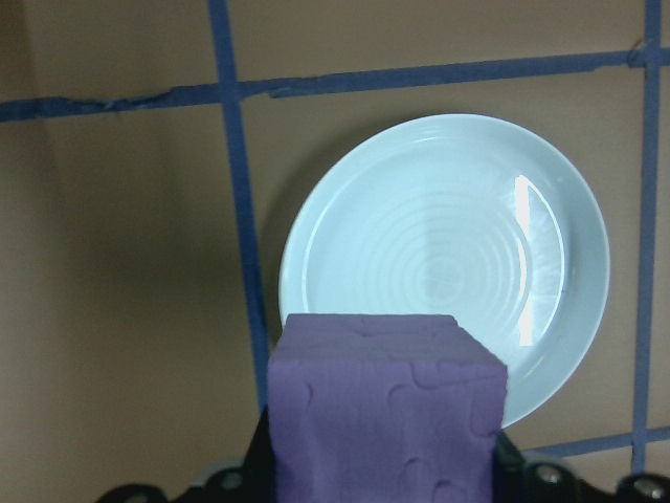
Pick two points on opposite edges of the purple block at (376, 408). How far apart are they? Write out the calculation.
Real size ≈ 5.9 cm
Edges: (269, 408), (503, 408)
Size in the image = 503 - 269 = 234 px
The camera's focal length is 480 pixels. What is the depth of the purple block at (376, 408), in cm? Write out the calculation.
Distance from the camera = focal length × real size / size in the image = 480 × 5.9 / 234 = 12.1 cm
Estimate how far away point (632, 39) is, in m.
0.273
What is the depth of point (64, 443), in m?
0.282
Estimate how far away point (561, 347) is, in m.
0.295
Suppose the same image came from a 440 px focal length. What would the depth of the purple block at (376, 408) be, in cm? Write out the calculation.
Distance from the camera = focal length × real size / size in the image = 440 × 5.9 / 234 = 11.1 cm
